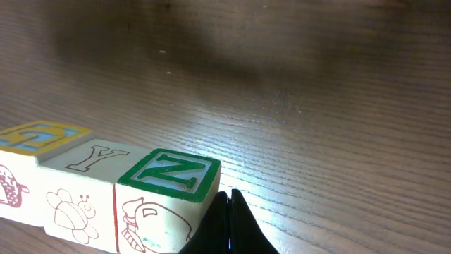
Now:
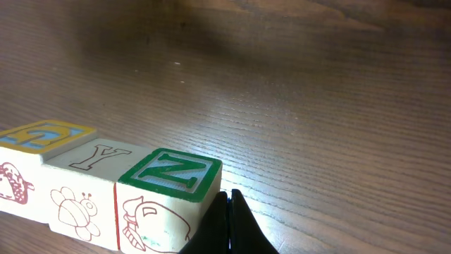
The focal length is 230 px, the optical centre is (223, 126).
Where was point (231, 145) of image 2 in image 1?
[225, 144]
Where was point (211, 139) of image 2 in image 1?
[203, 137]
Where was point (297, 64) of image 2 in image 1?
[300, 49]
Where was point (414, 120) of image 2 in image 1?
[441, 112]
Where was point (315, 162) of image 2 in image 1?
[321, 163]
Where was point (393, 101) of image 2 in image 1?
[415, 91]
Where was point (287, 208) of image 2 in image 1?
[290, 215]
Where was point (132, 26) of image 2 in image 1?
[110, 9]
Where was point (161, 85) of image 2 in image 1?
[145, 76]
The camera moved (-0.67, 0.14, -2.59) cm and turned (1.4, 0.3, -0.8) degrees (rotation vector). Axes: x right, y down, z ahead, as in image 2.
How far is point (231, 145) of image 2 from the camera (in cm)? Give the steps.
Same point in image 1: (225, 144)
Lens distortion: small
Without the rotation = (225, 144) rotated by (-1.4, -0.3, 0.8) degrees = (224, 150)
Shift in x = 224 − 231 = -7 px, too small to triangulate
Estimated depth ≈ 20.6 cm
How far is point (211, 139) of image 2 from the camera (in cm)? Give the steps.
Same point in image 1: (203, 137)
Lens distortion: small
Without the rotation = (203, 137) rotated by (-1.4, -0.3, 0.8) degrees = (202, 142)
Shift in x = 202 − 211 = -9 px, too small to triangulate
Estimated depth ≈ 21.0 cm
